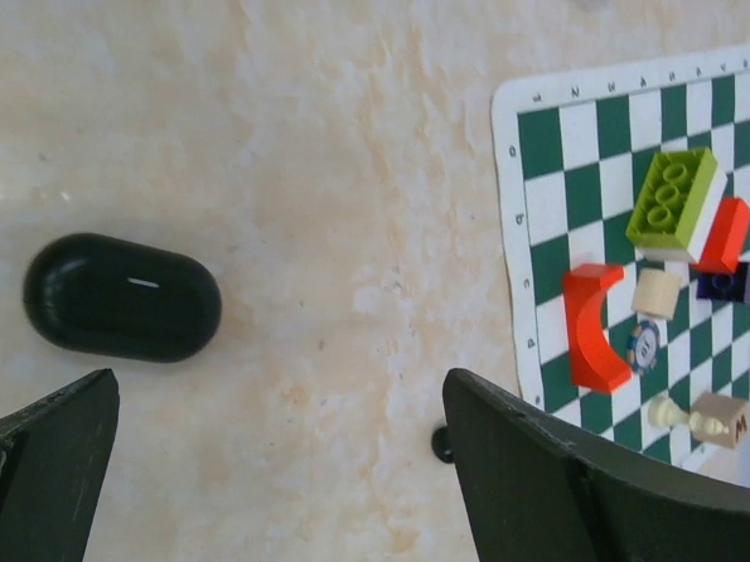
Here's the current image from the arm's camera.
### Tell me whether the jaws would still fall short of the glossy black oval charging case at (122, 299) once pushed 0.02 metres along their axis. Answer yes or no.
yes

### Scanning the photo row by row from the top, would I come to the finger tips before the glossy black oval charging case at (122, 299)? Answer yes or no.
no

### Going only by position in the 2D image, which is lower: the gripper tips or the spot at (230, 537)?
the spot at (230, 537)

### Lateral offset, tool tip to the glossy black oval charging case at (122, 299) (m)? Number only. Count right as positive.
-0.052

